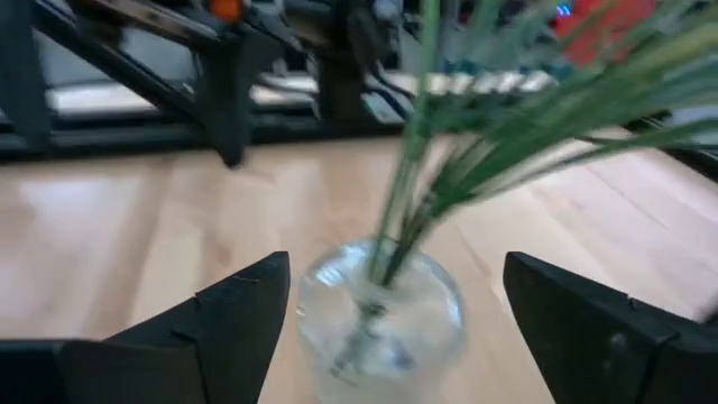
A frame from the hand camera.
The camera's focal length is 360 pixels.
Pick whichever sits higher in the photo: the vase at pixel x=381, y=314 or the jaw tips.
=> the jaw tips
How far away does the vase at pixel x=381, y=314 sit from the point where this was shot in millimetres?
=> 140
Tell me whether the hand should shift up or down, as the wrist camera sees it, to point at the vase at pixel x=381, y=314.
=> down
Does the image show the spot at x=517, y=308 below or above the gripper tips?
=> below
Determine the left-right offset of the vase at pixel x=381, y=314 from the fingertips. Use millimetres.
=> 2 left
